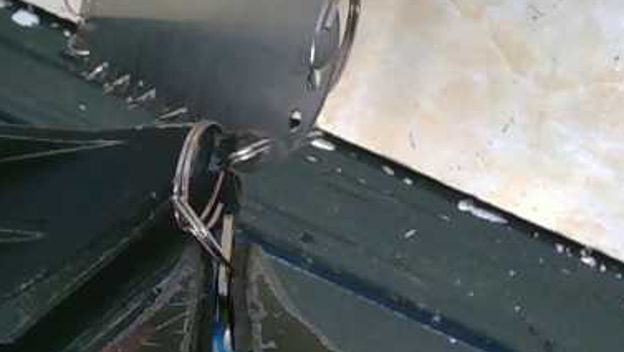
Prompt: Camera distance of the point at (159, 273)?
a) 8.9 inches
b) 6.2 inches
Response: b

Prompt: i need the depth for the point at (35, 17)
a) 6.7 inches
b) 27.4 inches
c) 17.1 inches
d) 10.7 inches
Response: d

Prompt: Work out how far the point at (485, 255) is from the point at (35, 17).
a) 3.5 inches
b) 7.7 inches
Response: b

